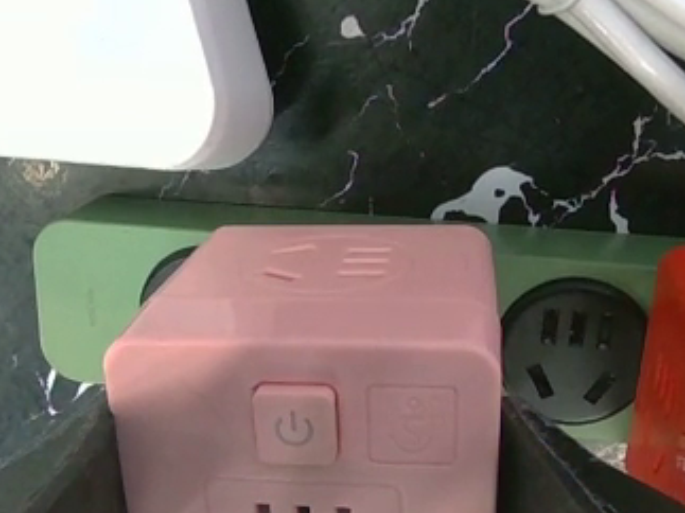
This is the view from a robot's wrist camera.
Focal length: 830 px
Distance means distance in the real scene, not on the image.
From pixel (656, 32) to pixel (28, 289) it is 18.6 cm.
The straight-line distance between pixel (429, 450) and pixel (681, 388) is 6.2 cm.
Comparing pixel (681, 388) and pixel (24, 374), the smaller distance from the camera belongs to pixel (681, 388).
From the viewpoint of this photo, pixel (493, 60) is 20.9 cm away.
